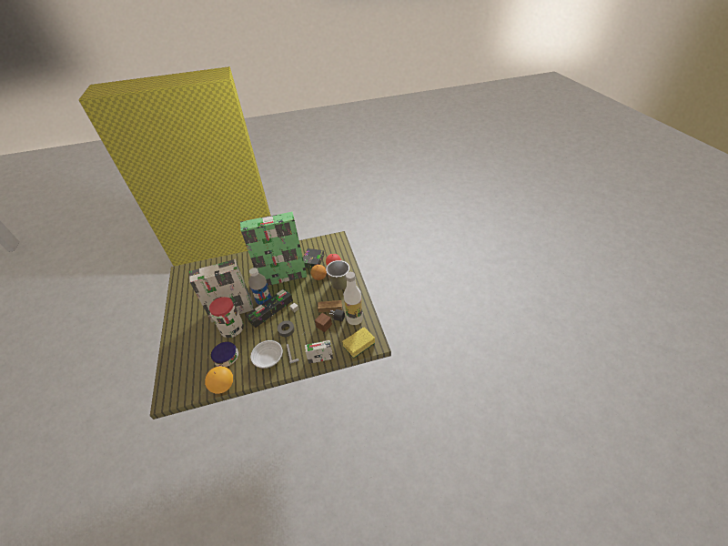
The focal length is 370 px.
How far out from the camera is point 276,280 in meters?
1.508

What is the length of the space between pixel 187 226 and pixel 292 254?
160.5 cm

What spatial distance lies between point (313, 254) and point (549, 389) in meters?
1.563

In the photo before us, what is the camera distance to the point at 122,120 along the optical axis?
210.7 cm

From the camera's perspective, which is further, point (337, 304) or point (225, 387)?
point (337, 304)

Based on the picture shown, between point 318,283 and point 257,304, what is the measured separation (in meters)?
0.253

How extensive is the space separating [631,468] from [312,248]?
1.876 m

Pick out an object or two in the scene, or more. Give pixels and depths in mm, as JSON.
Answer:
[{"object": "bowl", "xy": [267, 354], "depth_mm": 1276}, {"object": "box", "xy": [318, 351], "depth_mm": 1210}, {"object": "jar", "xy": [226, 317], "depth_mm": 1257}]

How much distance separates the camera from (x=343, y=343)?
1.264 m

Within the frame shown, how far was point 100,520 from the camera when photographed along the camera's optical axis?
1749 mm

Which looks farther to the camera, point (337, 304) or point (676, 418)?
point (676, 418)

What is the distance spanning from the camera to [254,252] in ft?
4.534

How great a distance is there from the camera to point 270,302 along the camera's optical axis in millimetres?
1399

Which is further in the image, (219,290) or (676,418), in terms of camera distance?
(676,418)

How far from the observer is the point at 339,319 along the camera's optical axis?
1357mm

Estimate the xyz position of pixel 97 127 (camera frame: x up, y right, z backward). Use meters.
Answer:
(0.826, -1.514, -2.099)

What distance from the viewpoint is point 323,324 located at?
130.9cm

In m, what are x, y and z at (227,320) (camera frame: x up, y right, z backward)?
(-0.165, -0.469, -1.272)
